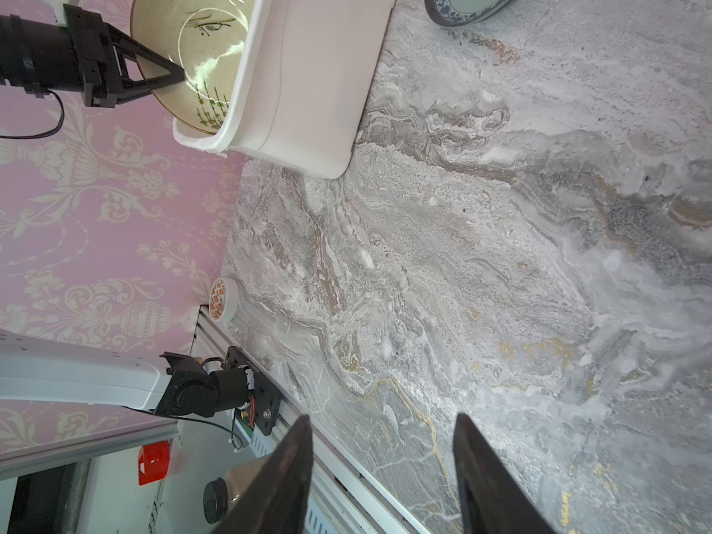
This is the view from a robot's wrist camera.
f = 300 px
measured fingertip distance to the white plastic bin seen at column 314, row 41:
39cm
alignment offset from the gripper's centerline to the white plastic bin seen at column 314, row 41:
left by 8cm / up by 15cm
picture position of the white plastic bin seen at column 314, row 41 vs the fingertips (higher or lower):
higher
